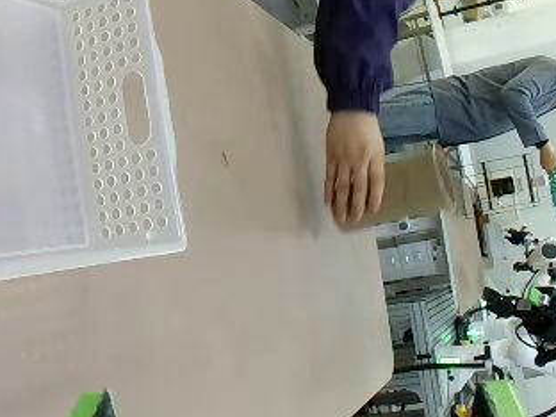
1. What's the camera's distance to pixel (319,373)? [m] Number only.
1.085
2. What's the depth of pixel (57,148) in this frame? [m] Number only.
0.513
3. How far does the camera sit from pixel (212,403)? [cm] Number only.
69.2
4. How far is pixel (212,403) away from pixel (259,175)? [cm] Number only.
41.0
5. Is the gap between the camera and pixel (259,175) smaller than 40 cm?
No.
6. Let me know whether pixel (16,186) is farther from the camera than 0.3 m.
Yes.
